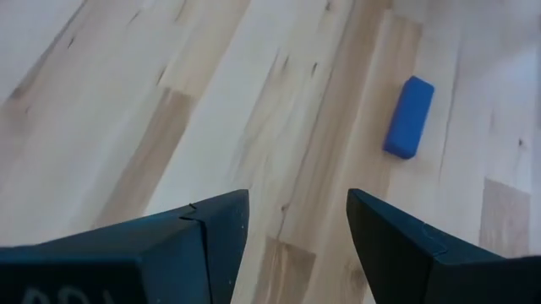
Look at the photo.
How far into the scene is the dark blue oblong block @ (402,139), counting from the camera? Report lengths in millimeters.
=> 233 mm
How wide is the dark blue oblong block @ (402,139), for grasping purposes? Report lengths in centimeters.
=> 2.7 cm
